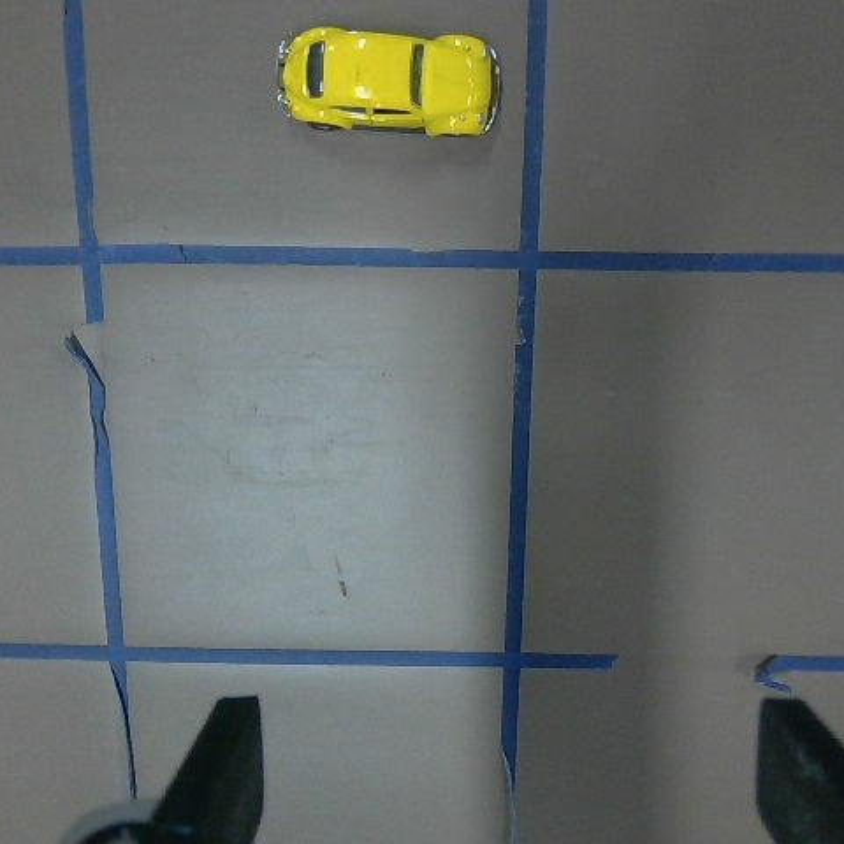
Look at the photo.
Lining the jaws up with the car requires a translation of 4.1 cm left and 19.7 cm up.
